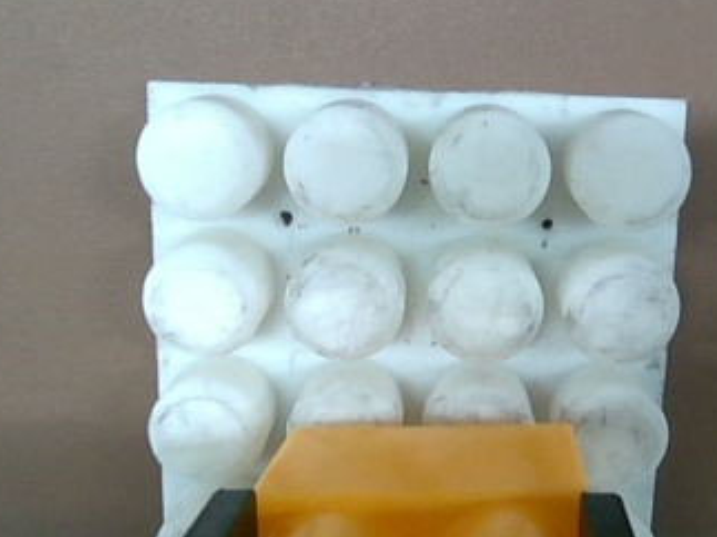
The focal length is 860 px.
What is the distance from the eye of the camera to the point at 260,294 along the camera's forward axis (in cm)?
20.4

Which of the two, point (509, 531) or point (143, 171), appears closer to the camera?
point (509, 531)

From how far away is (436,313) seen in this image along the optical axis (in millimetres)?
200

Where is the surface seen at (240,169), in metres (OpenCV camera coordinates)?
(-0.026, -0.022, 0.195)

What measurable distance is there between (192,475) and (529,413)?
0.273ft

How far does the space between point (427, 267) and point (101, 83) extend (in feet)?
0.29

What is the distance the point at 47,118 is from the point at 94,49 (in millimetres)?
20

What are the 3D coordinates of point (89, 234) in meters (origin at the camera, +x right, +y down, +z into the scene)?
(-0.066, -0.009, 0.223)

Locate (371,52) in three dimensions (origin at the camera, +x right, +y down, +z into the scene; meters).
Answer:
(0.003, -0.052, 0.206)

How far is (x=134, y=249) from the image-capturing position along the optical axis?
0.22 meters

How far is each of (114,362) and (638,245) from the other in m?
0.14

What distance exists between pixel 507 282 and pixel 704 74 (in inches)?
2.81

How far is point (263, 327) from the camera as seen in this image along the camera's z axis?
21.5 cm

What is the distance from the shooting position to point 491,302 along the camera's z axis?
19.8 centimetres

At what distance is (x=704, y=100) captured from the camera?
201 millimetres

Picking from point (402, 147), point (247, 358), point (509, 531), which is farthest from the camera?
point (247, 358)

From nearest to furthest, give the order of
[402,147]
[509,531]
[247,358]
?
[509,531], [402,147], [247,358]

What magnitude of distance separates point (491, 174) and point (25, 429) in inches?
5.47

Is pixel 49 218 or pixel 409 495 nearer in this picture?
pixel 409 495

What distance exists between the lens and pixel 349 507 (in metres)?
0.15

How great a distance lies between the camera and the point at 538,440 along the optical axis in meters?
0.18

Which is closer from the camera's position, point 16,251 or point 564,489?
point 564,489

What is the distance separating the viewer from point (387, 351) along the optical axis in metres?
0.22
